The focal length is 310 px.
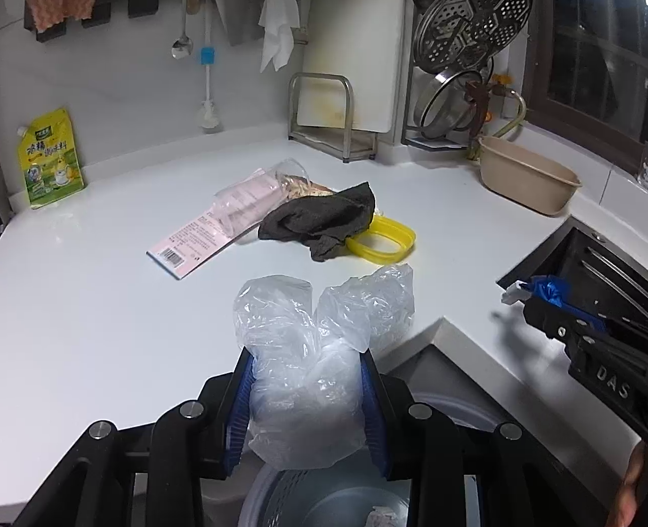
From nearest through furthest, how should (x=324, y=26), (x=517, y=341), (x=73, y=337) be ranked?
(x=73, y=337) → (x=517, y=341) → (x=324, y=26)

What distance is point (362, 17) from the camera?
44.9 cm

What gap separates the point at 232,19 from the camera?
46.8 cm

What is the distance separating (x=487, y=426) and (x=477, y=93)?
1.741 feet

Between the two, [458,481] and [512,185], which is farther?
[512,185]

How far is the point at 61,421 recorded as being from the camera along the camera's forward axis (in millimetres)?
136

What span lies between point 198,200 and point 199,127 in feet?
0.903

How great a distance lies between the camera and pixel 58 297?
23.1cm

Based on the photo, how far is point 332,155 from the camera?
60.8 cm

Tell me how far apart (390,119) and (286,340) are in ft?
1.580

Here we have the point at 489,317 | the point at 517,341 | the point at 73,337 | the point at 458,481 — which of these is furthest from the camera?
the point at 489,317

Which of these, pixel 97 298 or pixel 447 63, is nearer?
pixel 97 298

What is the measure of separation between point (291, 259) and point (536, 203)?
0.470 metres

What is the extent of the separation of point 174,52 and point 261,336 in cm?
59.0

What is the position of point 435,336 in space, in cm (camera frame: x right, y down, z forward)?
(10.3, 6.6, 26.8)

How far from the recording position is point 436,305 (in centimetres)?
26.7

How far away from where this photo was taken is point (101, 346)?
0.645ft

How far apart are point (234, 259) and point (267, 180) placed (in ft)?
0.412

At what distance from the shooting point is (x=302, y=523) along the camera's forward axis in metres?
0.300

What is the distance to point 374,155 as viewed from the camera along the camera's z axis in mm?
608

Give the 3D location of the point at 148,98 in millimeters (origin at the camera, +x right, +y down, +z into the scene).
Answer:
(-342, -332, 483)

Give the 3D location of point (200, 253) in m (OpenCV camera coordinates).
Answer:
(-0.125, -0.011, 0.296)
